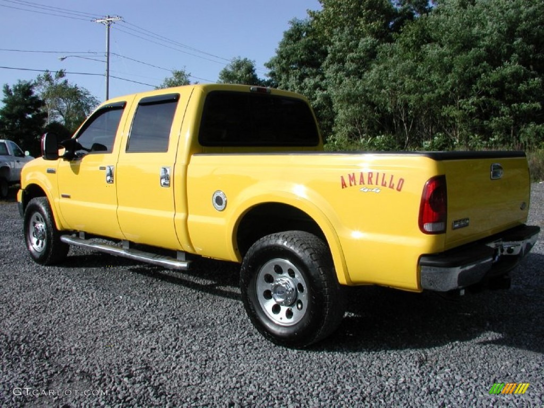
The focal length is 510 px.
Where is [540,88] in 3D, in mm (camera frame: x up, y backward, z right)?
(4084, -18047, 9536)

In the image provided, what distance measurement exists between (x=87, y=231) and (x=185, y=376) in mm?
2811

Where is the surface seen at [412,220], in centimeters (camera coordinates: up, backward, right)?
(-10, -304, 84)

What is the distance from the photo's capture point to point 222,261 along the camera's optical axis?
6.18 m

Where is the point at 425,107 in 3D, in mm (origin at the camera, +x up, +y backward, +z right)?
(3899, -20438, 6163)

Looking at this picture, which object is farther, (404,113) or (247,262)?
(404,113)

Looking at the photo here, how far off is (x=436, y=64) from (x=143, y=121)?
55.4 feet

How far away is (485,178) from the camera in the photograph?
349 centimetres

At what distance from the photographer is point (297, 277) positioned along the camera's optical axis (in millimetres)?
3621

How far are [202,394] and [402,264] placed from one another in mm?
1439

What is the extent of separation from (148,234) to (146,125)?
1055 millimetres

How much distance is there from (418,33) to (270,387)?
74.5ft

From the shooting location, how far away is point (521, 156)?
4.15m

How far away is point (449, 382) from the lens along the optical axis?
310cm

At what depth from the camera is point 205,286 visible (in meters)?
5.20

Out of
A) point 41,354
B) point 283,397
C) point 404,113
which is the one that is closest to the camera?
point 283,397

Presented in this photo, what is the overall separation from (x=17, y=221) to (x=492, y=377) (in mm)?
9211

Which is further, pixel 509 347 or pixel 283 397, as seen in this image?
pixel 509 347

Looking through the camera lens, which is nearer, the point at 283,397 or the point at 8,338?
the point at 283,397

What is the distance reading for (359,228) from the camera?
3.27 m

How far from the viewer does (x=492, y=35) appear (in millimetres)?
18297

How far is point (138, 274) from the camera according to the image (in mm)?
5672

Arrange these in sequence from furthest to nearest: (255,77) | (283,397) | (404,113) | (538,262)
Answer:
(255,77) > (404,113) > (538,262) > (283,397)
